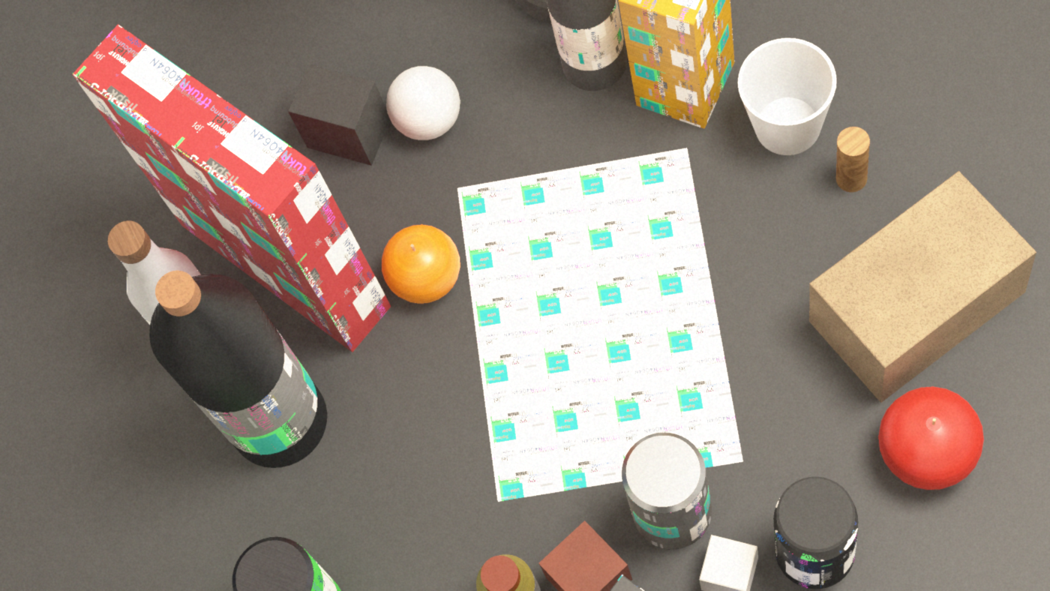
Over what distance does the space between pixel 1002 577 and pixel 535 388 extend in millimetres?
420

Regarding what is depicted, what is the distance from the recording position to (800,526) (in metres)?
1.54

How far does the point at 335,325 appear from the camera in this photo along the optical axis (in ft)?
5.61

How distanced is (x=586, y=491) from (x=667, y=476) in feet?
0.48

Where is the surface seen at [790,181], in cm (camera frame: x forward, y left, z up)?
(177.5, -23.6, 10.1)

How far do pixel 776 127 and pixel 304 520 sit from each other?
52.6 cm

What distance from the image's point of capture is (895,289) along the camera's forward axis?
162.9 centimetres

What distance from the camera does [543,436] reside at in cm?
171.8

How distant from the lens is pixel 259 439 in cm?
166.5

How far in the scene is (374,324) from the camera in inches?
69.82

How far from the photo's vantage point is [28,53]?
6.323 ft

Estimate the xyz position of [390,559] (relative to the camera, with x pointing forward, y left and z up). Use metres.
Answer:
(1.696, 0.114, -0.224)

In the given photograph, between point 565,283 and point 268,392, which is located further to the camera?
point 565,283

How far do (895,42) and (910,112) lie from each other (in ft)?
0.24

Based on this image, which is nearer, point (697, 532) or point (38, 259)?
point (697, 532)

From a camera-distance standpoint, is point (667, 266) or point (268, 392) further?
point (667, 266)

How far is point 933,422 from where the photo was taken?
159.2 centimetres
